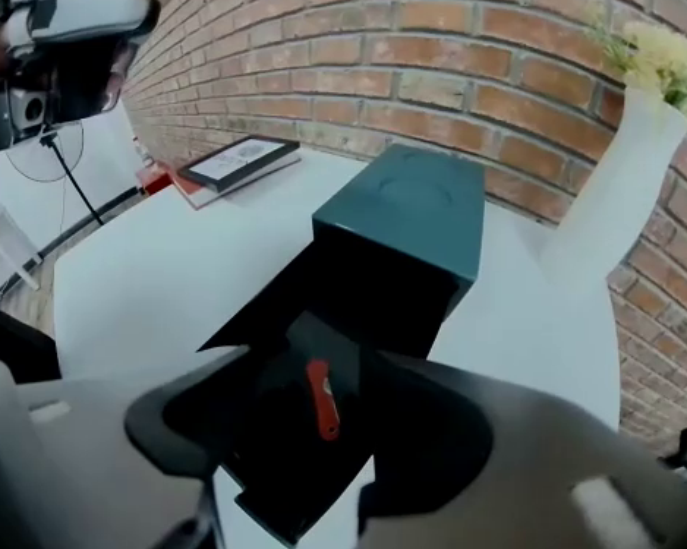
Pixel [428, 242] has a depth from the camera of 0.188 meters.
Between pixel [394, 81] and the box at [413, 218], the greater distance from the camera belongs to pixel [394, 81].
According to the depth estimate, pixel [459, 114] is 0.282 meters from the camera.
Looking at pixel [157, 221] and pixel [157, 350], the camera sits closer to pixel [157, 350].
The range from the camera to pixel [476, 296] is 0.243 meters.
